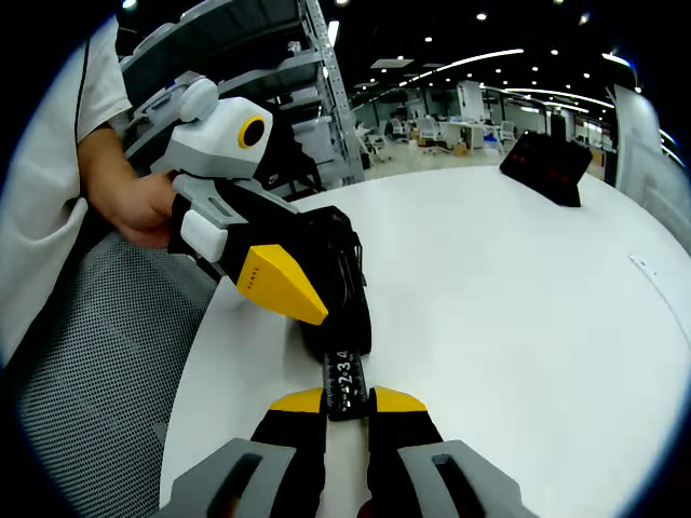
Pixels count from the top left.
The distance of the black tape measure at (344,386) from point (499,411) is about 9.9 centimetres.
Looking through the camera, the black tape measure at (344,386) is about 12.6 centimetres away.
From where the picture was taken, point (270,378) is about 15.5 centimetres away.
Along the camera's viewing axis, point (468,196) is 33.9 centimetres out.
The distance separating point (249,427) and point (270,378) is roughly 4.4 centimetres.
